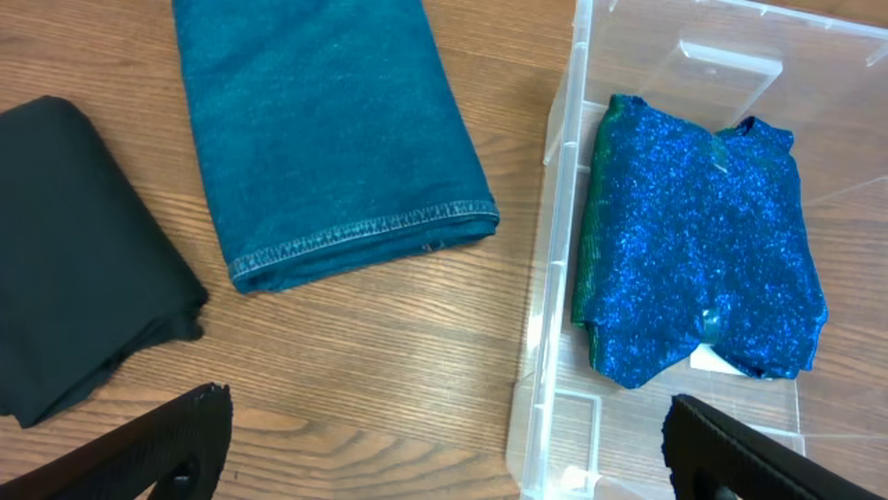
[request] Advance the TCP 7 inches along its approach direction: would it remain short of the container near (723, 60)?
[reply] Yes.
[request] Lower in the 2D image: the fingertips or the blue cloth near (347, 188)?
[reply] The fingertips.
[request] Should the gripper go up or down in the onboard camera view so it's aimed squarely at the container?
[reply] Up.
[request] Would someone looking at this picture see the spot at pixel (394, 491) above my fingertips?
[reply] No.
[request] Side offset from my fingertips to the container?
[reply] 9.0 inches right.
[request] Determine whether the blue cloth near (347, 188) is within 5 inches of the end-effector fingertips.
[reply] No.
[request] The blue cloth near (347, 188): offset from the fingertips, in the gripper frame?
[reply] 2.9 inches left, 1.4 inches down, 10.2 inches forward.
